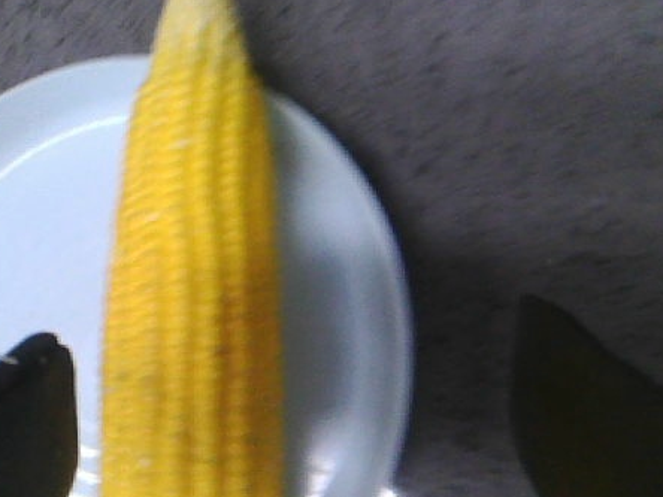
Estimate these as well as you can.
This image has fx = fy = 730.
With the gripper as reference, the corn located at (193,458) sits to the left.
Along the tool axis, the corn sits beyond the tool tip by 4.2 centimeters.
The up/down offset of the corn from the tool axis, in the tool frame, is 5.2 centimeters down.
